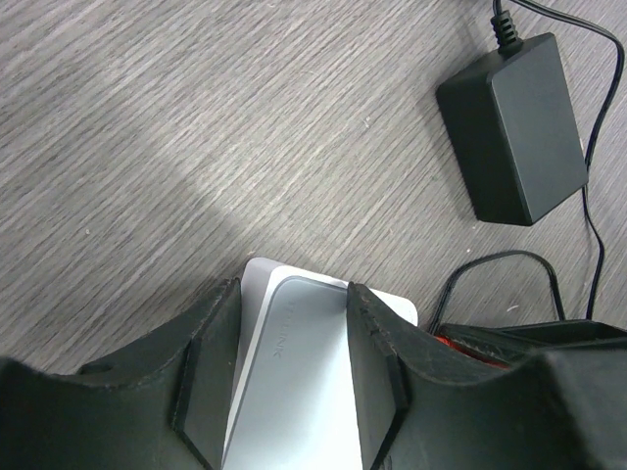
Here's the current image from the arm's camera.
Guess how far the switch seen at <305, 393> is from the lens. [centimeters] 14.4 cm.
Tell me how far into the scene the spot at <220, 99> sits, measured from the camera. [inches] 5.7 in.
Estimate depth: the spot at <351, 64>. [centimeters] 16.9 cm.
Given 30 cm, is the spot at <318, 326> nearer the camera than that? Yes.
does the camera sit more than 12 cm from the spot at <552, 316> Yes.
